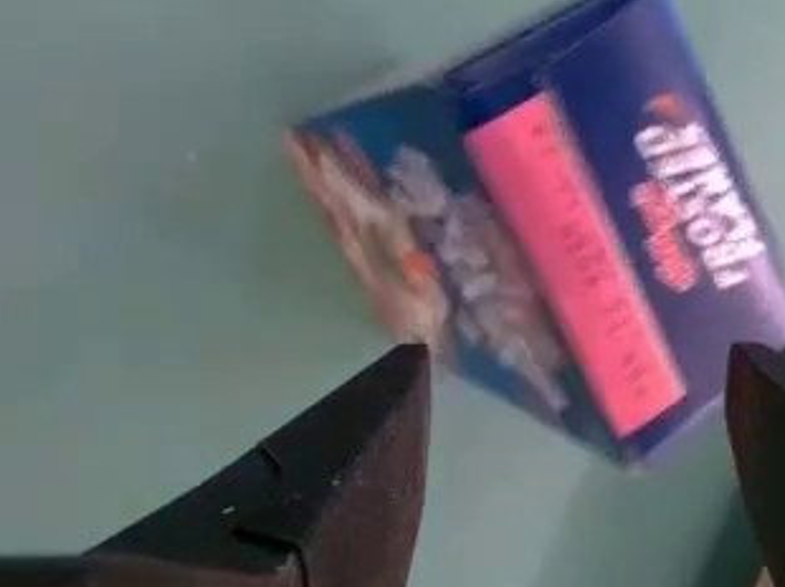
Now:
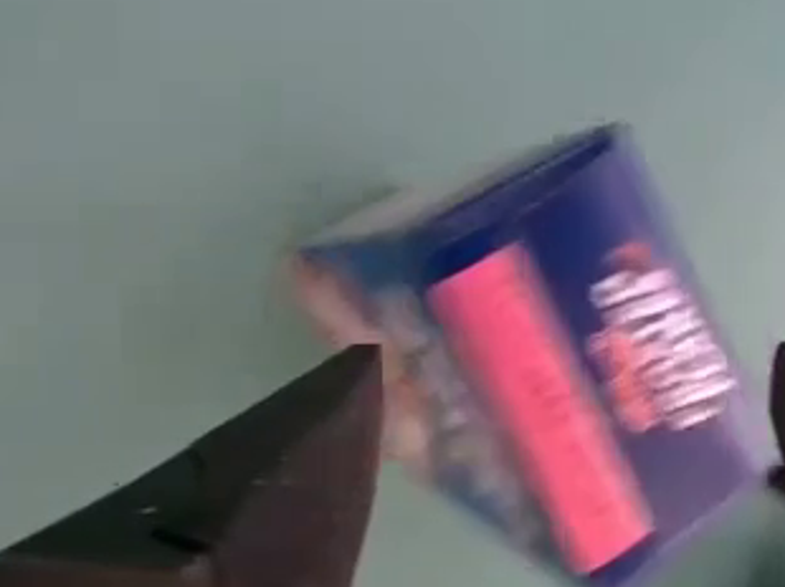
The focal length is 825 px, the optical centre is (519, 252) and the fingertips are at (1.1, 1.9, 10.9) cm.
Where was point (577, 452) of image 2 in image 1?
[611, 315]
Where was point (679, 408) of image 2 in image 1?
[721, 267]
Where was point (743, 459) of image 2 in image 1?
[779, 323]
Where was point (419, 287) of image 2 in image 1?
[437, 145]
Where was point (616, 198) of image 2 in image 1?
[653, 45]
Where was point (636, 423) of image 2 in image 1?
[676, 282]
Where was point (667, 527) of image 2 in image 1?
[700, 393]
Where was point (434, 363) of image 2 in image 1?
[451, 231]
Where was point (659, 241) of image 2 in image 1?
[697, 91]
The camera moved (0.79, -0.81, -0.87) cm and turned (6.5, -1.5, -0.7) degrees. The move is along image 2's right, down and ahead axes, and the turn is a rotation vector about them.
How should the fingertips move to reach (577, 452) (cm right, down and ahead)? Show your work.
In image 1: (611, 315)
Lens distortion: small
Corrected for the turn = (611, 315) rotated by (-6.5, 1.5, 0.7) degrees = (633, 412)
Shift in x = 633 − 577 = 56 px
Pixels from centre = 633 − 519 = 114 px
Depth = (focal length × move right − pixels from centre × move ahead) / shift = (825 × 0.79 − 114 × (-0.87)) / 56 = (651.75 − (-99.18)) / 56 = 750.93 / 56 = 13.4 cm
Right of the camera = (x − centre x) × depth / focal length = (577 − 519) × 13.4 / 825 = 0.9 cm
Down from the camera = (y − centre y) × depth / focal length = (452 − 252) × 13.4 / 825 = 3.2 cm
From the fingertips = (right, down, depth) − fingertips = (0.9, 3.2, 13.4) − (1.1, 1.9, 10.9) = (-0.2, 1.3, 2.5) cm
Between the fingers? no
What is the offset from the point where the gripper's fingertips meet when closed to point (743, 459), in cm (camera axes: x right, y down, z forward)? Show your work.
In image 1: (779, 323)
Lens distortion: small
Corrected for the turn = (779, 323) rotated by (-6.5, 1.5, 0.7) degrees = (806, 423)
Shift in x = 806 − 743 = 63 px
Pixels from centre = 806 − 519 = 287 px
Depth = (focal length × move right − pixels from centre × move ahead) / shift = (825 × 0.79 − 287 × (-0.87)) / 63 = (651.75 − (-249.69)) / 63 = 901.44 / 63 = 14.3 cm
Right of the camera = (x − centre x) × depth / focal length = (743 − 519) × 14.3 / 825 = 3.9 cm
Down from the camera = (y − centre y) × depth / focal length = (459 − 252) × 14.3 / 825 = 3.6 cm
From the fingertips = (right, down, depth) − fingertips = (3.9, 3.6, 14.3) − (1.1, 1.9, 10.9) = (2.8, 1.7, 3.4) cm
Between the fingers? no
